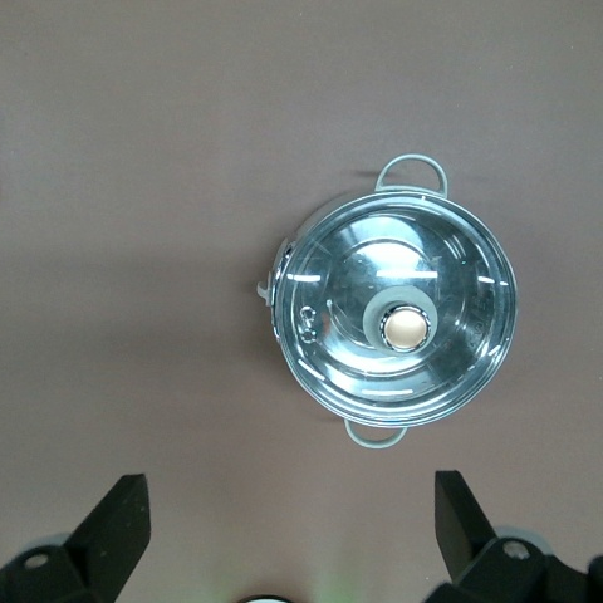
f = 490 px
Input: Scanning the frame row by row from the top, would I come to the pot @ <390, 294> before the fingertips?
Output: yes
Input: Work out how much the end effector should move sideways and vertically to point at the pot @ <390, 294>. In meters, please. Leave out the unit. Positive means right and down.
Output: 0.073, -0.035
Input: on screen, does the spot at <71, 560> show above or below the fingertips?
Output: below
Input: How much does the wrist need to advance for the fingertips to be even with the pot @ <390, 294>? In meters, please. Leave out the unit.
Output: 0.289
